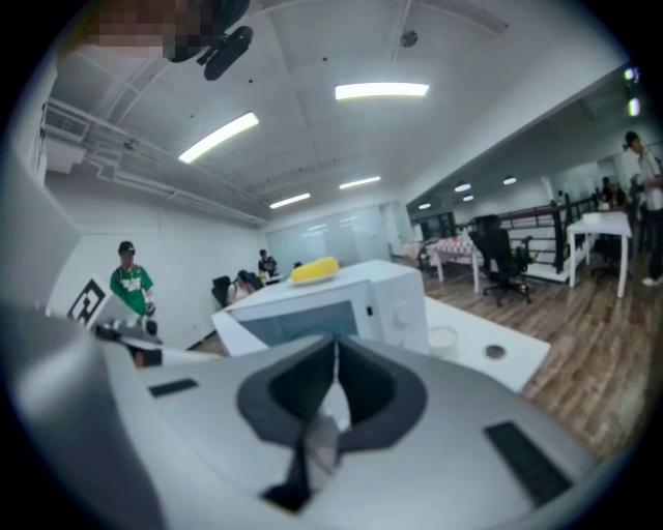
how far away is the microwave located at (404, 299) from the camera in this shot 0.28 metres.
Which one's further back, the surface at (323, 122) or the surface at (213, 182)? The surface at (213, 182).
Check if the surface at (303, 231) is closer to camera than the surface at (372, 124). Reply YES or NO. NO.
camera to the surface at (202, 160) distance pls 2.48 metres.
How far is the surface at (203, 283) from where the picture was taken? 2.75 metres.
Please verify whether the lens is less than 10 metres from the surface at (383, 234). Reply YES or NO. YES.
